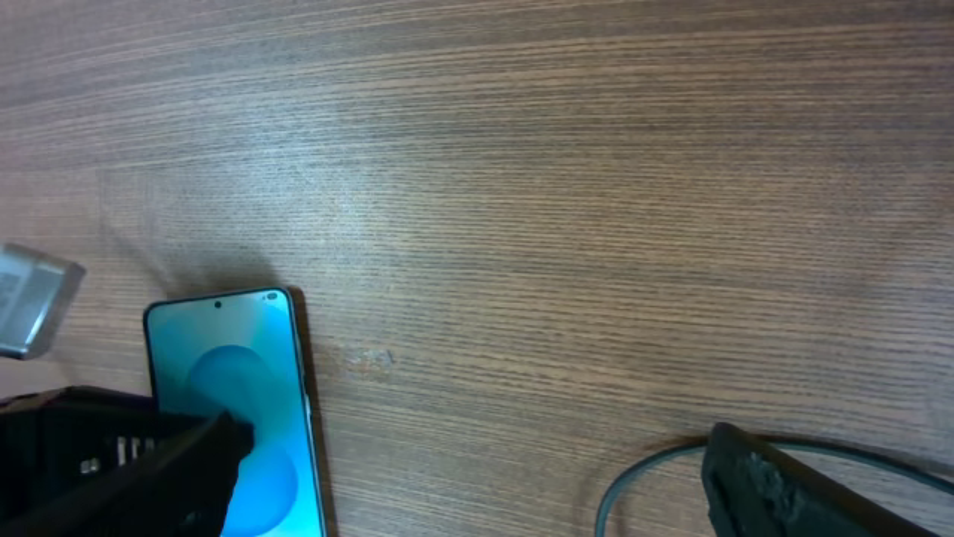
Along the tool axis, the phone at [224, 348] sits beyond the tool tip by 13 cm.
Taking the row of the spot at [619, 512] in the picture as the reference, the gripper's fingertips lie above it.
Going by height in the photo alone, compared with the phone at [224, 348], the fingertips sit lower.
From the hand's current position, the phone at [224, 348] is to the left.
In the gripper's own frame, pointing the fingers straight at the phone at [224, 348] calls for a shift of 12 cm to the left and 6 cm down.
